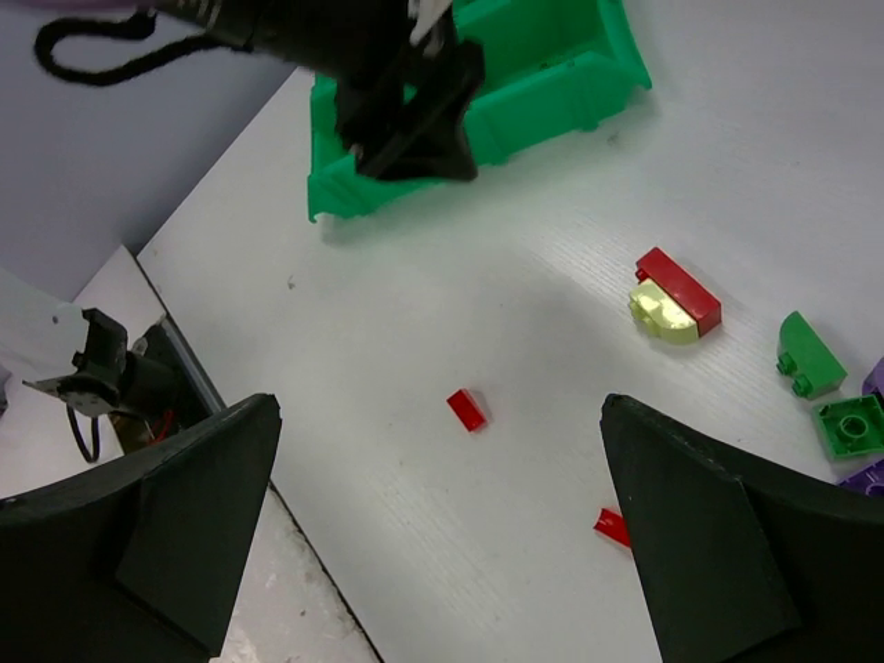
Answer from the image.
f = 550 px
Q1. Suppose someone pokes the green curved brick located at [805, 359] so it slides right in the picture; does it go toward the centre or away from the centre of the frame? Answer in JSON.
A1. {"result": "away from the centre"}

Q2. On which side of the green curved brick located at [805, 359], right or left as the camera sees it, should a brace go so it doesn't tip when the gripper pulls it sideways? Answer in JSON.
A2. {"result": "left"}

